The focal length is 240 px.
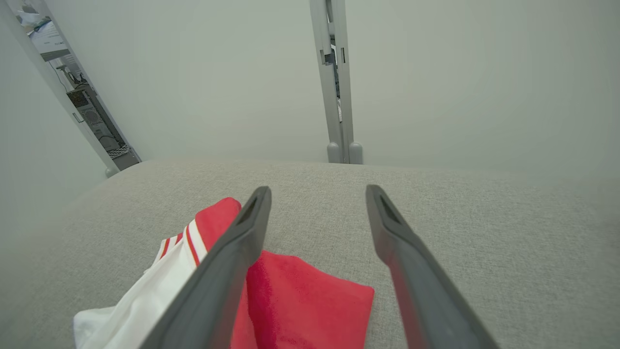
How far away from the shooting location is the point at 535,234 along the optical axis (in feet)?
0.765

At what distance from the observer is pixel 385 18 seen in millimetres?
524

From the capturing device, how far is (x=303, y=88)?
68.1 centimetres

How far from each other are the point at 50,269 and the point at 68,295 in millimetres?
83

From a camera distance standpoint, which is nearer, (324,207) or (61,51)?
(324,207)

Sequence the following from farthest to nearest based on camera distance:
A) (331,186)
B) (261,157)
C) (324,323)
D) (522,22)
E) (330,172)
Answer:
1. (261,157)
2. (522,22)
3. (330,172)
4. (331,186)
5. (324,323)

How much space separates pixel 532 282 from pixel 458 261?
5.7cm

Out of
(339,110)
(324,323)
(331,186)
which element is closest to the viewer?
(324,323)

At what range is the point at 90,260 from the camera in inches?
12.01

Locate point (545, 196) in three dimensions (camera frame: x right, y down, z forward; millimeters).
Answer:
(284, 28, 278)

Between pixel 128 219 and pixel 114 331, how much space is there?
9.41 inches

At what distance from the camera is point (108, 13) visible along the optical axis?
742mm

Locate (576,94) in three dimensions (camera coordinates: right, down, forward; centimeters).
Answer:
(56.9, -16.7, 48.2)

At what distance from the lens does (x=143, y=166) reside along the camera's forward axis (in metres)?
0.556

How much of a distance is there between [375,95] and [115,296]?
2.080 feet

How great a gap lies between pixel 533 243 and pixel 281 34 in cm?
65.1

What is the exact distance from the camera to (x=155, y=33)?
0.732 meters

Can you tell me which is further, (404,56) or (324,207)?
(404,56)

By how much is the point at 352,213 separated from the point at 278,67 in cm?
52.9

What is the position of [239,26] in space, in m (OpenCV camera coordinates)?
(-0.191, -0.397, 0.641)

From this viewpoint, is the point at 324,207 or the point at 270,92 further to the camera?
the point at 270,92

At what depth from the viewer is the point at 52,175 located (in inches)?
28.74

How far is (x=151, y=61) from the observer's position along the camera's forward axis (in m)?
0.796
